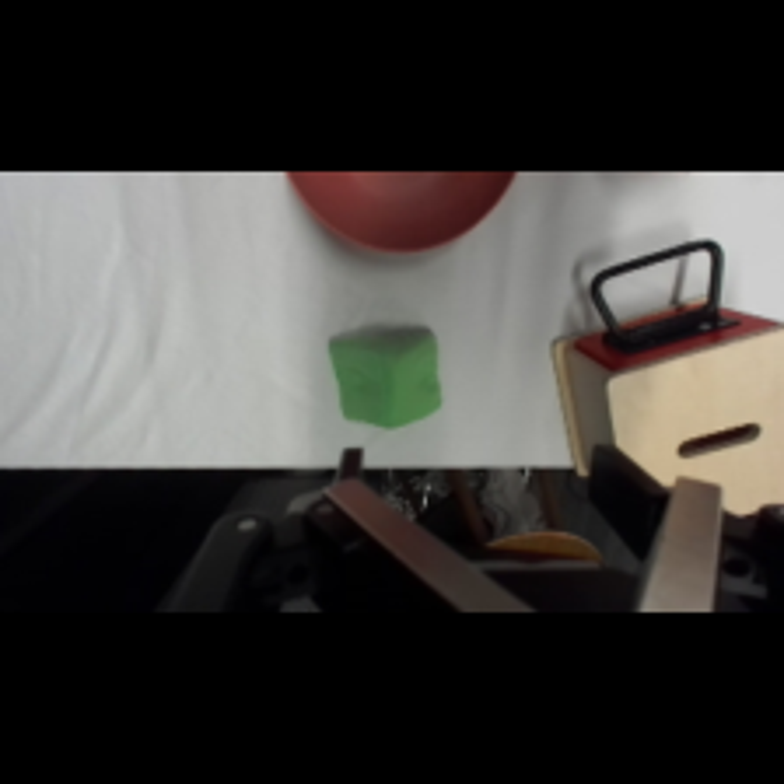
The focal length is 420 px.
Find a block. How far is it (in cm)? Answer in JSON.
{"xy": [386, 379], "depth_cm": 37.0}
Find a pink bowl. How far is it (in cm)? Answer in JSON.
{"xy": [379, 211], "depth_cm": 33.9}
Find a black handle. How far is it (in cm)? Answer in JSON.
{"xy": [698, 320], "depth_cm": 33.5}
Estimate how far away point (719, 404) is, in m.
0.315
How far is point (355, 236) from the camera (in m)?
0.311
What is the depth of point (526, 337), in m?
0.404
